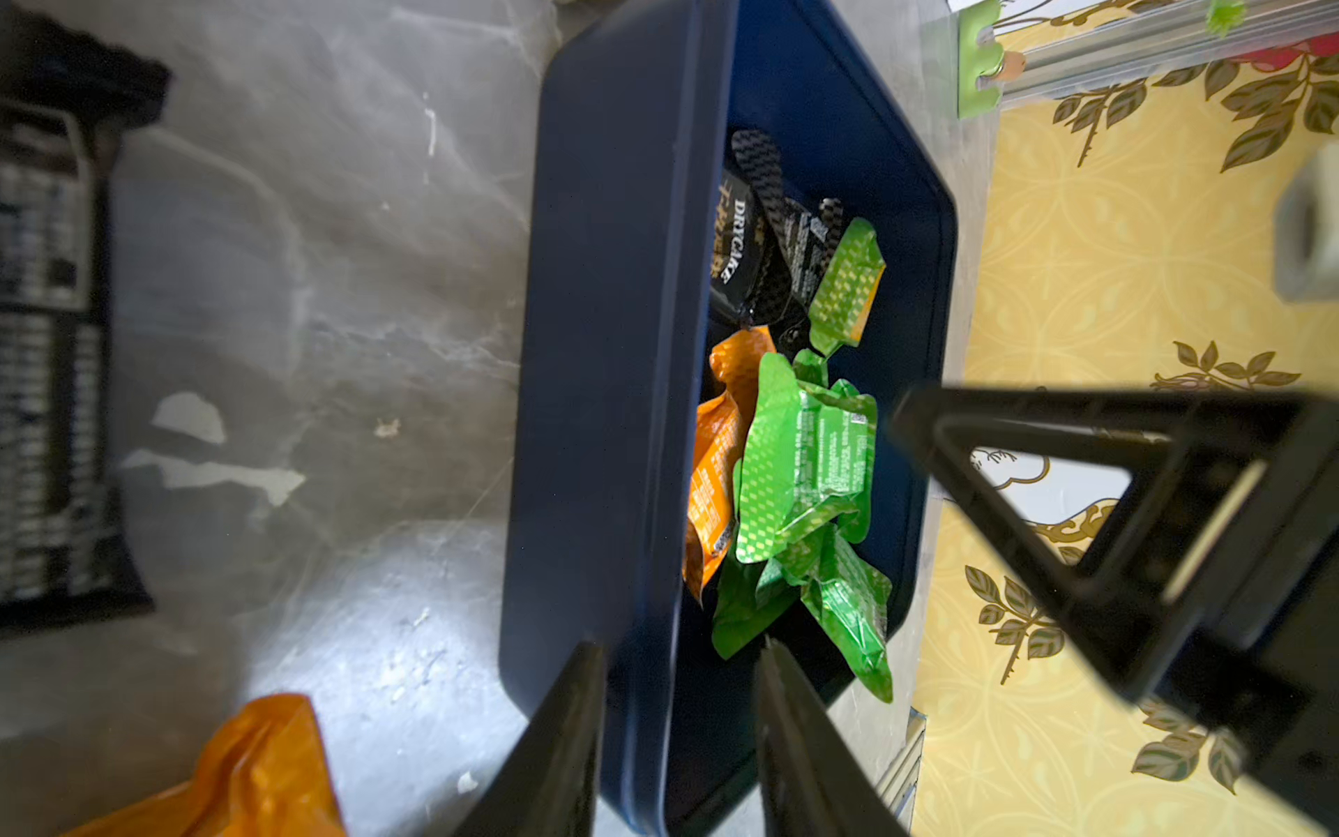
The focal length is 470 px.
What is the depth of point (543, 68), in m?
0.122
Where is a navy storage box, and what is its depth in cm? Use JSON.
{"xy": [676, 71], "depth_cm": 8.7}
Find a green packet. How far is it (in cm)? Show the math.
Position in the image: (811, 434)
Edge pixels: (801, 538), (814, 362)
Apparent span = sqrt((814 - 801)**2 + (538 - 362)**2) = 176 px
Actual span ~ 7.0 cm
Depth = focal length * actual span / apparent span = 470 * 7.0 / 176 = 18.7 cm
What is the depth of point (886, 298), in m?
0.233
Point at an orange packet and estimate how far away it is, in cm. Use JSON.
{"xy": [736, 356], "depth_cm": 17.4}
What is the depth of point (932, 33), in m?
0.341
